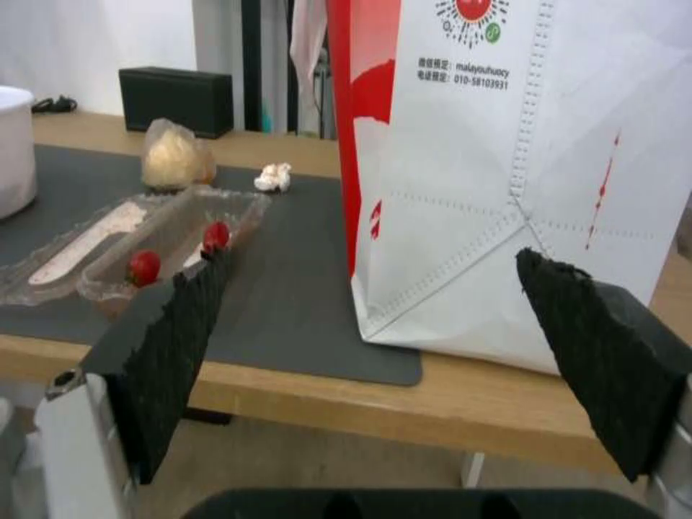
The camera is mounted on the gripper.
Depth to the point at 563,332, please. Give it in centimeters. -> The depth is 10.0cm.
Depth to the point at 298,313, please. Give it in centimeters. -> The depth is 31.5cm.
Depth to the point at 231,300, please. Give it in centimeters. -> The depth is 32.0cm.
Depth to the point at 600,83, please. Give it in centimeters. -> The depth is 21.0cm.
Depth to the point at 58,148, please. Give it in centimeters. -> The depth is 60.5cm.
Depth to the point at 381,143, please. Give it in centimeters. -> The depth is 25.1cm.
